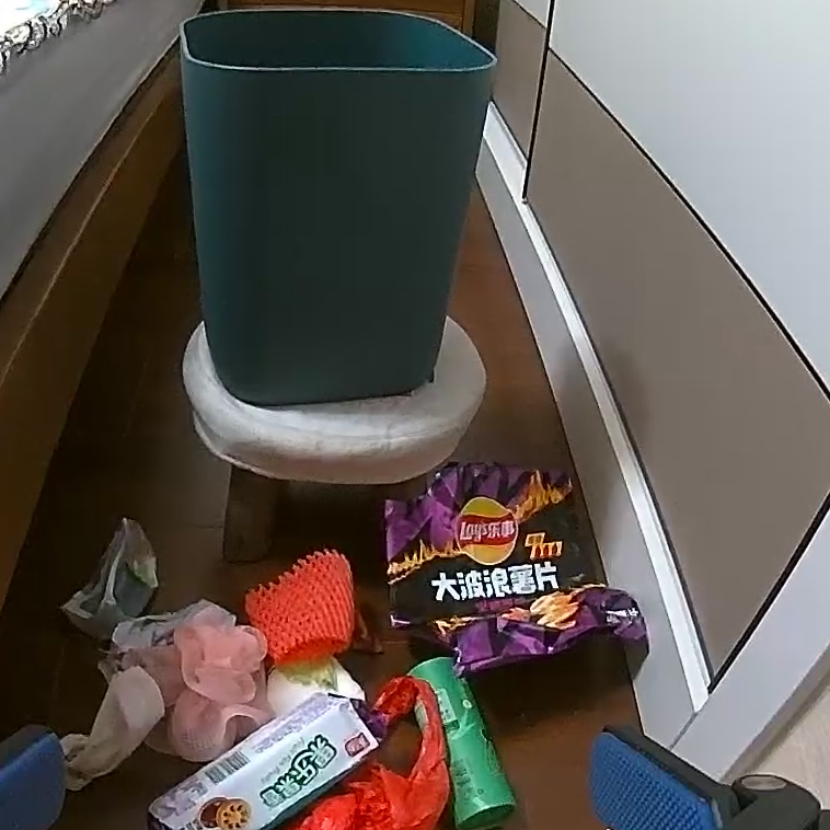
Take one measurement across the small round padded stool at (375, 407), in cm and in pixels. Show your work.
Physical size: about 24.9 cm
Edges: (206, 447), (485, 382)
Size in pixels = sqrt((485 - 206)^2 + (447 - 382)^2) = 286 px
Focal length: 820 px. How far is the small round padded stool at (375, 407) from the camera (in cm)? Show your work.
Distance = focal length * physical size / size in pixels = 820 * 24.9 / 286 = 71.4 cm
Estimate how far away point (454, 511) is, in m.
0.734
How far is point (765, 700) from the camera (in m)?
0.462
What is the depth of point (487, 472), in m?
0.756
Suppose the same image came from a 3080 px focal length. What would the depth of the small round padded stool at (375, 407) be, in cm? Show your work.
Distance = focal length * physical size / size in pixels = 3080 * 24.9 / 286 = 268.2 cm
